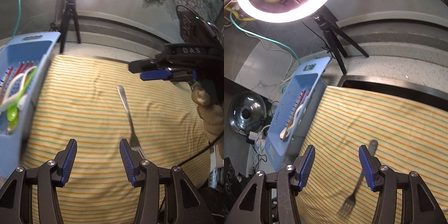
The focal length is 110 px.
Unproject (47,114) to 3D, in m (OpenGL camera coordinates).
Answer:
(-0.121, -0.004, -0.182)

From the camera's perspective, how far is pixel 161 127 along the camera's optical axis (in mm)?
247

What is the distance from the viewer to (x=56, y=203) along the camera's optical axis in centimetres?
3.9

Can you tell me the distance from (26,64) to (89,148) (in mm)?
312

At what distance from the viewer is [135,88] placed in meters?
0.281

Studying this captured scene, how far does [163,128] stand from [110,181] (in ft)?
0.559

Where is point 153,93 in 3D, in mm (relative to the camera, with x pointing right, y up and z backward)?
(118, 51, -293)

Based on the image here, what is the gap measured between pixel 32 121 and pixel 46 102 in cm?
4.8

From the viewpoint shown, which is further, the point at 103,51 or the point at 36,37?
the point at 103,51

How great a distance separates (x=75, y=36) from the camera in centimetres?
34.8

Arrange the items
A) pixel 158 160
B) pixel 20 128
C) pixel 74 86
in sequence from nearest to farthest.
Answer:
pixel 20 128 < pixel 158 160 < pixel 74 86

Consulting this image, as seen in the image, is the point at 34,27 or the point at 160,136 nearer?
the point at 160,136

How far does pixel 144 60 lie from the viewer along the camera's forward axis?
13.5cm

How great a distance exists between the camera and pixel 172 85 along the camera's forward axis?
349 mm

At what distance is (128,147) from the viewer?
0.323ft

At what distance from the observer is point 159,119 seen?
0.255 meters

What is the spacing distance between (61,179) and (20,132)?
0.355 feet

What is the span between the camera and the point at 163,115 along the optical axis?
10.47 inches

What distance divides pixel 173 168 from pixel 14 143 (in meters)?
0.184

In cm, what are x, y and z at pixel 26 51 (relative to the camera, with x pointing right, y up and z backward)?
(-24.7, 18.3, -22.0)

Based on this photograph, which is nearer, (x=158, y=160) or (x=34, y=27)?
(x=158, y=160)

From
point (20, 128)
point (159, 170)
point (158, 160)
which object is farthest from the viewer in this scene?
point (158, 160)

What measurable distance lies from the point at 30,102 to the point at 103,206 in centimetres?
22.4
